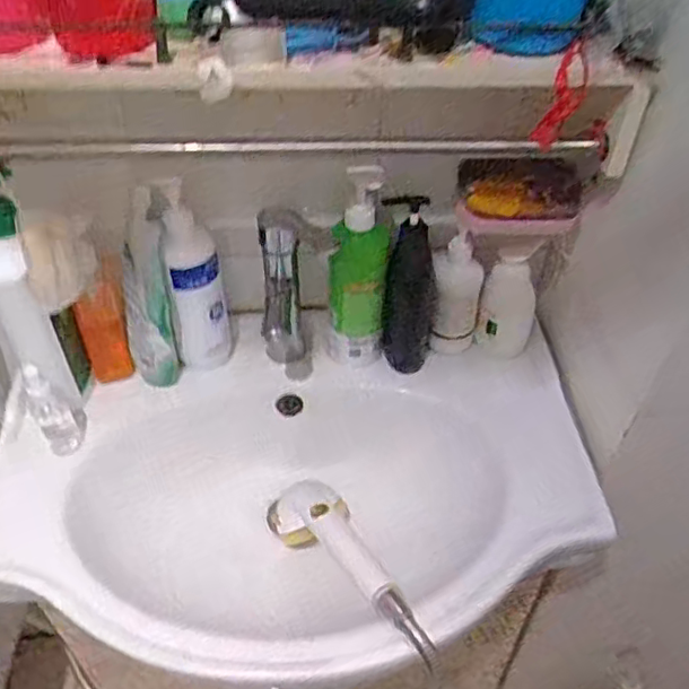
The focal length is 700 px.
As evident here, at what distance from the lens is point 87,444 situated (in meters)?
0.769

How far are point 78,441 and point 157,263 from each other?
0.214m

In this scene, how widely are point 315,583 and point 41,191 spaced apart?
52.8 cm

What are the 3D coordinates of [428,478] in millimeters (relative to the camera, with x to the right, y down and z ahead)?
(100, 160, 836)

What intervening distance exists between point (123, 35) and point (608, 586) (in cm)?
105.1

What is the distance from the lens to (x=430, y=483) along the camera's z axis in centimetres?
83.4

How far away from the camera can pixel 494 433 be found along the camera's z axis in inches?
31.94

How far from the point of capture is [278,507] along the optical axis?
0.802 meters

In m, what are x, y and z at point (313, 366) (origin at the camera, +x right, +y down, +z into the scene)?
(-0.038, 0.027, 0.858)

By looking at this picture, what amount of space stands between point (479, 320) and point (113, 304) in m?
0.427

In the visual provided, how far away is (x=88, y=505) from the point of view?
2.463 feet

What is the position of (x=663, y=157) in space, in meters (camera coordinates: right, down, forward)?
(0.270, -0.158, 0.593)

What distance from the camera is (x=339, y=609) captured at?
2.699 feet

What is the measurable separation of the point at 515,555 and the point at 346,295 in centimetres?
34.7

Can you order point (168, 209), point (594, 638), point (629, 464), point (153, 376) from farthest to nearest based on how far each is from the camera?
point (594, 638), point (629, 464), point (153, 376), point (168, 209)

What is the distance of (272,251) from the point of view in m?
0.759

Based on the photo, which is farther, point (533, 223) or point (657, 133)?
point (533, 223)

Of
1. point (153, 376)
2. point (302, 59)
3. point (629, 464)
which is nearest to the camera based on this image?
point (302, 59)

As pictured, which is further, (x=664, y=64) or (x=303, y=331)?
(x=303, y=331)

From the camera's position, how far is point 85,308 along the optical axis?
0.772 metres

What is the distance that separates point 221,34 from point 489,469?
526 mm

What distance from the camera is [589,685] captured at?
125.6 cm

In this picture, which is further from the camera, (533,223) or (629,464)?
(629,464)
